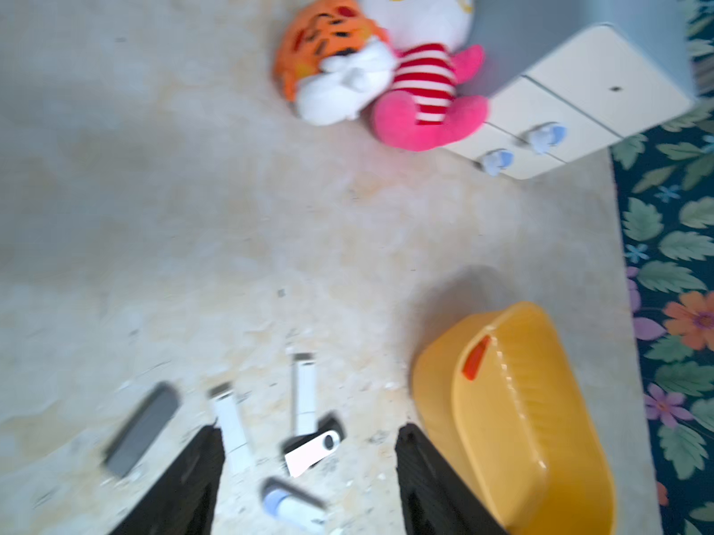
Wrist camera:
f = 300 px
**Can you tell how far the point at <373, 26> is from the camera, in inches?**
10.4 in

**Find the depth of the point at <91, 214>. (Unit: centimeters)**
18.9 cm

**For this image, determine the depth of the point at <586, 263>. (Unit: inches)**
21.7 in

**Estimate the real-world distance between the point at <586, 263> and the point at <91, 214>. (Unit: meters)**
0.668 m

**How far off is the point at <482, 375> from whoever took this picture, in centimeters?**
36.8 cm

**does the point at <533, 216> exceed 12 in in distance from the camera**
Yes

